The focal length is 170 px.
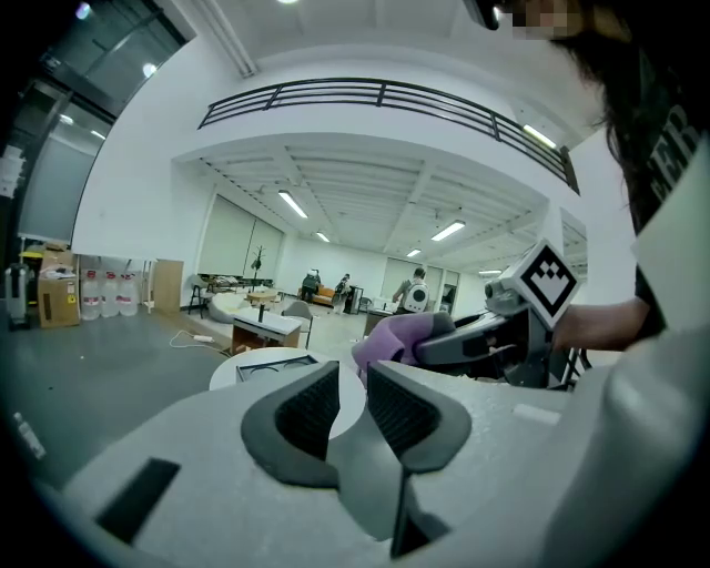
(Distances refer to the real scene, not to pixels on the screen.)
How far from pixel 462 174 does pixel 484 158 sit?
57.3 cm

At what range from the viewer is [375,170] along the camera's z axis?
6.759 ft

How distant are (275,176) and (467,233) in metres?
4.187

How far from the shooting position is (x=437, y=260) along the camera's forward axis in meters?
4.736

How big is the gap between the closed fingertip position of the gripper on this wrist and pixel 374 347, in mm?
68

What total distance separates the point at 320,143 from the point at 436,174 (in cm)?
149.5

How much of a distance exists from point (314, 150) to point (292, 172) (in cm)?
57.5

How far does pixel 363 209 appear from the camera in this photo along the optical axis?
3.432 meters

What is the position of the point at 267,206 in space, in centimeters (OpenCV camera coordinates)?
(-243.4, -206.8, 416.5)

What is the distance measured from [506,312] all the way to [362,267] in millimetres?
4852

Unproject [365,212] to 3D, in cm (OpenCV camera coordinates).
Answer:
(23.6, -152.3, 357.4)

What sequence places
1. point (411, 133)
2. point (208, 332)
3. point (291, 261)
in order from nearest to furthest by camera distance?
point (411, 133) → point (208, 332) → point (291, 261)

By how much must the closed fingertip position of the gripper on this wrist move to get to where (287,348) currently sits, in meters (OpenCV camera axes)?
(-0.306, 0.251, 0.576)

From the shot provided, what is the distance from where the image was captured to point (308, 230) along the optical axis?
515.6 centimetres

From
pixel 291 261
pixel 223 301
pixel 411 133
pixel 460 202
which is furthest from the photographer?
pixel 291 261

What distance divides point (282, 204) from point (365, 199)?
7.403 ft

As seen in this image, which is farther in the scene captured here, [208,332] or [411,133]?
[208,332]

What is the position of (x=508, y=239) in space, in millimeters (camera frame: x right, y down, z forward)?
(3380, -916, 2865)

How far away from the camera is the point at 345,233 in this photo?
15.381 ft

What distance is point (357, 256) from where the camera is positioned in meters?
4.972

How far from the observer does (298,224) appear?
5.003 m

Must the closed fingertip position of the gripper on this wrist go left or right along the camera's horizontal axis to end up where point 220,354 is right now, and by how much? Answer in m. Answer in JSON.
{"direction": "left", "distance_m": 1.362}

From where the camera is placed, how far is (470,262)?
4685 millimetres

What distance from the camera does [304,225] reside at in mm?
4999

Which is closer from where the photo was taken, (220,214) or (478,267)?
(220,214)

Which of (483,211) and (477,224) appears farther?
(477,224)

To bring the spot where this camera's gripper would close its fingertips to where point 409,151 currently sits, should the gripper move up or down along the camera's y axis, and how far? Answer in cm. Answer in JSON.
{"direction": "up", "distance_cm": 130.1}
